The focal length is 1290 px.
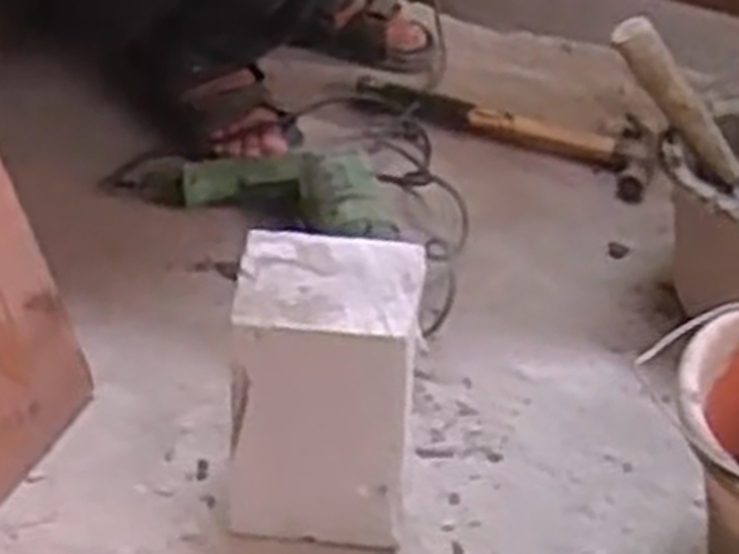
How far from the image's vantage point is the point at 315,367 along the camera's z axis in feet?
2.69

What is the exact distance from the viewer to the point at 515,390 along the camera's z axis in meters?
1.05

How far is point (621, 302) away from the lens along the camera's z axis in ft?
3.80

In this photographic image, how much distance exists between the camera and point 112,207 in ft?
4.01

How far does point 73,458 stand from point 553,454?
362mm

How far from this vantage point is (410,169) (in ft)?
4.20

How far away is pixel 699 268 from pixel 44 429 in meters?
0.52

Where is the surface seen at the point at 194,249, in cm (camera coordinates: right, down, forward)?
(-15.7, -2.5, 117.5)

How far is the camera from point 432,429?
1.00m

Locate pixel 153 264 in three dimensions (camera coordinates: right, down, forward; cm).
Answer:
(-19.3, -1.2, 117.2)

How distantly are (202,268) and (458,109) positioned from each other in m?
0.36

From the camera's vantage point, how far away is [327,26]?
4.770ft

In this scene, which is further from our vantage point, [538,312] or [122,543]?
[538,312]

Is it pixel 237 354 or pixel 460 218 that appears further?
pixel 460 218

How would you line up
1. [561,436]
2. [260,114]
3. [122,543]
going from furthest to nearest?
[260,114] → [561,436] → [122,543]

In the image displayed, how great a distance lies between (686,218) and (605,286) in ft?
0.54

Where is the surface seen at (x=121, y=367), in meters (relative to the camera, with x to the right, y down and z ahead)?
(-0.199, 0.073, 1.050)

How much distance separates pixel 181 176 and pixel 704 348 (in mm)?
556

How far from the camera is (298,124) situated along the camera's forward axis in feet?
4.31

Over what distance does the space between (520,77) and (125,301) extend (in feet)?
1.88

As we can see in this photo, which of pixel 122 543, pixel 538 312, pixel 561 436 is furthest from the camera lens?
pixel 538 312

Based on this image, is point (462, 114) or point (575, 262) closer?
point (575, 262)

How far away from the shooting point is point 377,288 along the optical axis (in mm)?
823
